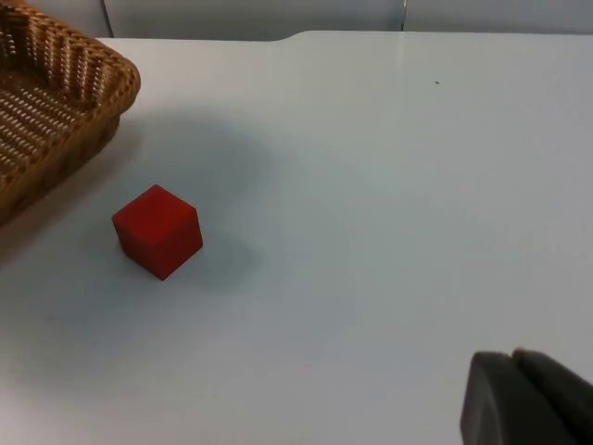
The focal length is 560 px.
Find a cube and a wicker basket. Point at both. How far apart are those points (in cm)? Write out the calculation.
Cube: at (157, 226), depth ≈ 45.7 cm
Wicker basket: at (67, 87), depth ≈ 60.7 cm
Difference across the image ≈ 20.1 cm
Depth difference = 60.7 − 45.7 = 15.0 cm
Straight-line distance = √(difference across the image² + depth difference²) = √(20.1² + 15.0²) = 25.1 cm
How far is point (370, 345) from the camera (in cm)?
43.7
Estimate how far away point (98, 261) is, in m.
0.496
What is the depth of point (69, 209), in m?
0.539
